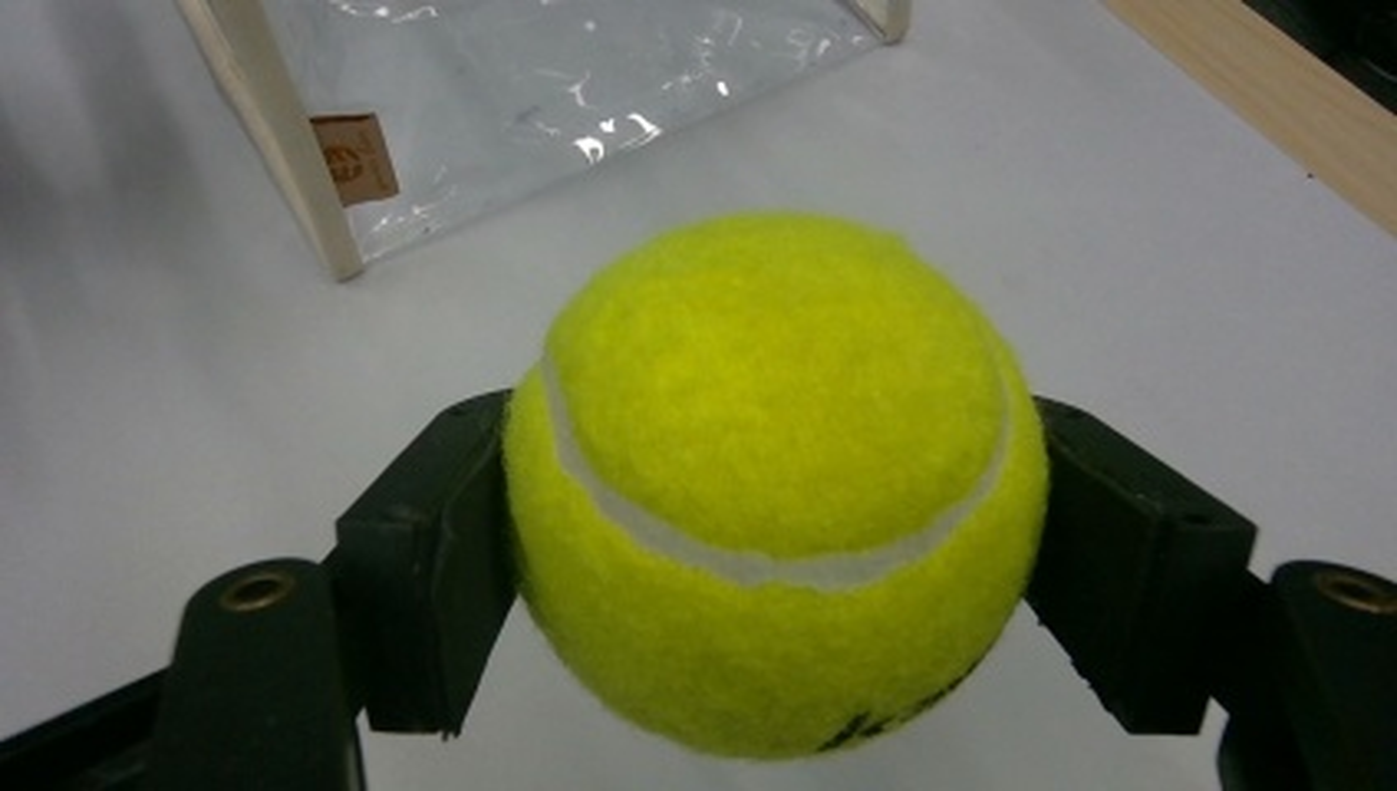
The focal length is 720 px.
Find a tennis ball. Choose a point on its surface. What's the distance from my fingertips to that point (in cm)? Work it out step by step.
Where the fingertips would meet: pixel (753, 436), depth ~ 11.2 cm
Tennis ball: pixel (779, 469), depth ~ 6.8 cm
Forward = object depth - fingertip depth = 6.8 - 11.2 = -4.4 cm
Right of the fingertips ~ -0.1 cm
Down from the fingertips ~ 0.1 cm
Distance = sqrt(forward**2 + right**2 + down**2) = sqrt((-4.4)**2 + (-0.1)**2 + 0.1**2) = 4.4 cm
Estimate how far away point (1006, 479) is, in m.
0.074
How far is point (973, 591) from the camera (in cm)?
7.0
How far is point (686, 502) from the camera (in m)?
0.068
